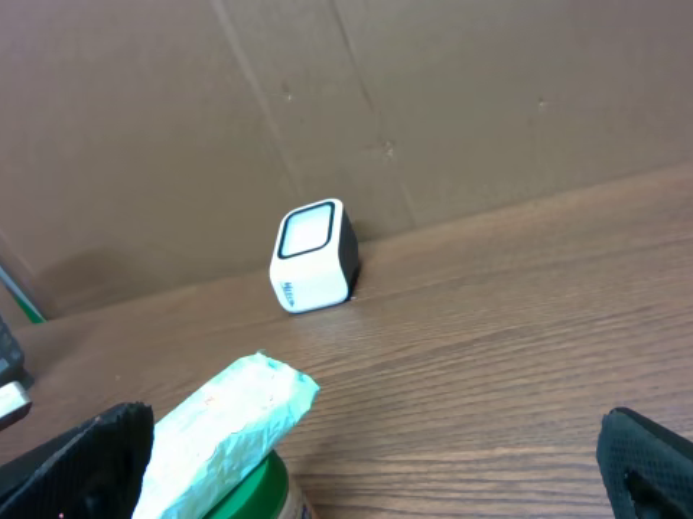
At what distance from the camera does point (x=472, y=317) appear? Roughly is fine. Don't use digits.
Forty-two centimetres
Is the distance from the camera to point (x=679, y=211) smaller than the distance from the camera to point (x=386, y=398)?
No
Depth reading at point (x=441, y=394)? Roughly is fine. Don't use digits.
Thirty-five centimetres
Range to point (x=93, y=38)? Roughly is fine. Don't use digits.
Sixty-four centimetres
